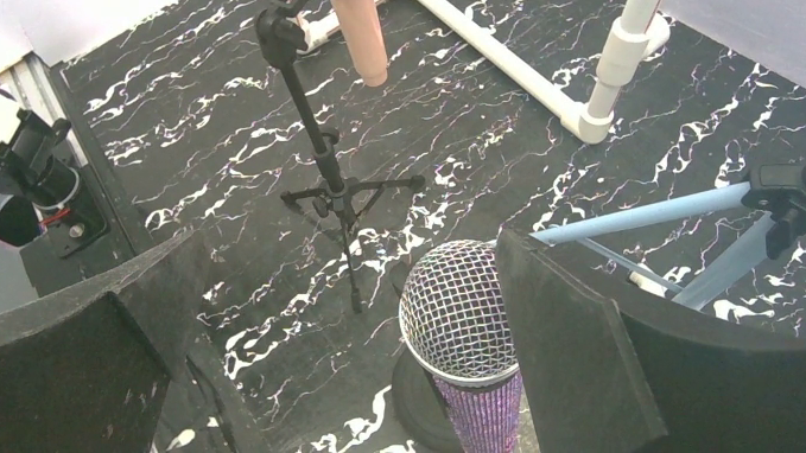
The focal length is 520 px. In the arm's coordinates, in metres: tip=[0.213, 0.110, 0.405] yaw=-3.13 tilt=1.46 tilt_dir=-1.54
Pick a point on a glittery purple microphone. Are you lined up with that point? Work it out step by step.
Glittery purple microphone: at (452, 319)
Spot straight below the gripper: (421, 422)
Error right in the picture ≈ 0.028 m
Error up in the picture ≈ -0.015 m, ignoring height (the point only appears above the landing spot because of the viewpoint)
Picture right, in the arm's axes = (cos(yaw), sin(yaw)) = (cos(-3.13), sin(-3.13)) = (-1.000, -0.012)
Picture up, in the arm's axes = (-sin(yaw), cos(yaw)) = (0.012, -1.000)
Move = error right × picture right + error up × picture up = 0.028 × (-1.000, -0.012) + (-0.015) × (0.012, -1.000) = (-0.028, 0.015) m
New position = tip + move = (0.213, 0.110) + (-0.028, 0.015) = (0.185, 0.125) m
Length of the move = √((-0.028)² + 0.015²) = 0.032 m
Lined up (within 0.02 m)? 0.032 ≥ 0.02, so no
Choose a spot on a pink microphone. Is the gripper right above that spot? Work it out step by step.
Pink microphone: at (355, 31)
Spot straight below the gripper: (421, 422)
Error right in the picture ≈ -0.020 m
Error up in the picture ≈ 0.261 m
Picture right, in the arm's axes = (cos(yaw), sin(yaw)) = (cos(-3.13), sin(-3.13)) = (-1.000, -0.012)
Picture up, in the arm's axes = (-sin(yaw), cos(yaw)) = (0.012, -1.000)
Move = error right × picture right + error up × picture up = -0.020 × (-1.000, -0.012) + 0.261 × (0.012, -1.000) = (0.023, -0.261) m
New position = tip + move = (0.213, 0.110) + (0.023, -0.261) = (0.236, -0.151) m
Length of the move = √(0.023² + (-0.261)²) = 0.262 m
Lined up (within 0.02 m)? 0.262 ≥ 0.02, so no
